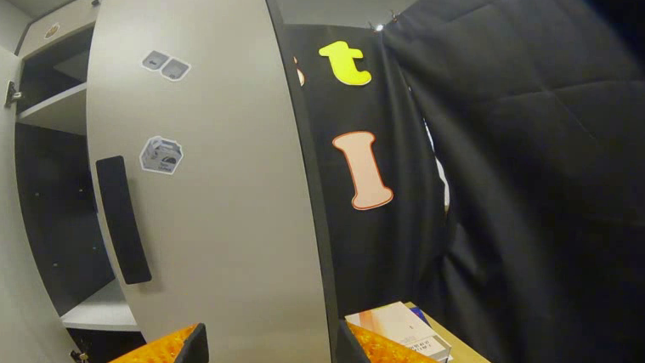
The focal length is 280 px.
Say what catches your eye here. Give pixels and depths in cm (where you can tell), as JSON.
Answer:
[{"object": "small box", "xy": [401, 329], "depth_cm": 53.3}, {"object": "shelf", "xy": [53, 109]}]

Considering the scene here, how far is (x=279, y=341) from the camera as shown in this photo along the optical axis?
312 mm

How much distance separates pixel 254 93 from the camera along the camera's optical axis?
1.009 feet

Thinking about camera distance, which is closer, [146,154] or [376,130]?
[146,154]

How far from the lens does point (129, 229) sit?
231 millimetres

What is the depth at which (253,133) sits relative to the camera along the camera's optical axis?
0.31m

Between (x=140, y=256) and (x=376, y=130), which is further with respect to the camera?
(x=376, y=130)

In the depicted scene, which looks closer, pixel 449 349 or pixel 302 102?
pixel 302 102

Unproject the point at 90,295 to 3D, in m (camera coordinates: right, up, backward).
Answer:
(-0.562, -0.308, -0.419)

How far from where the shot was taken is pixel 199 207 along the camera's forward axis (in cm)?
28.3

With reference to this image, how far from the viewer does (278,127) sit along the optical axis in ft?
1.04

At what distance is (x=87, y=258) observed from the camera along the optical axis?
1.495ft

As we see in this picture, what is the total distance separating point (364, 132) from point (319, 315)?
79.0 centimetres

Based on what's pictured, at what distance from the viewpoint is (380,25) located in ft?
3.61

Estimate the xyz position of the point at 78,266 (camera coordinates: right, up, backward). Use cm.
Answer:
(-56.9, -21.4, -40.8)

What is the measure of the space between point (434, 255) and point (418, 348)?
0.58 meters

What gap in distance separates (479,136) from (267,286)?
2.640 feet

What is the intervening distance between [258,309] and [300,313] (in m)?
0.06
